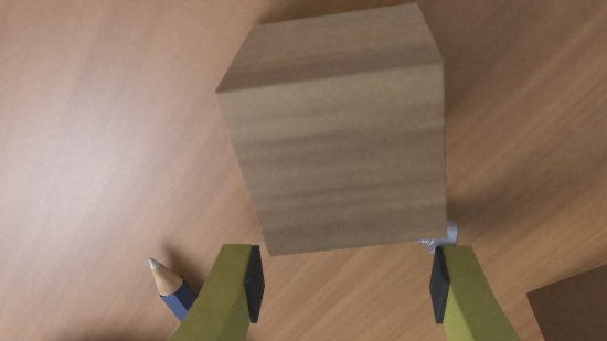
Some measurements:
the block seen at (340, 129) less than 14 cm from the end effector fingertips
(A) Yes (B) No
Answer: A
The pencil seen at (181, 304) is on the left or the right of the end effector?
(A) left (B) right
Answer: A
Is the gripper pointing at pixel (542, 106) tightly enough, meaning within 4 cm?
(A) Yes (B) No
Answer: B
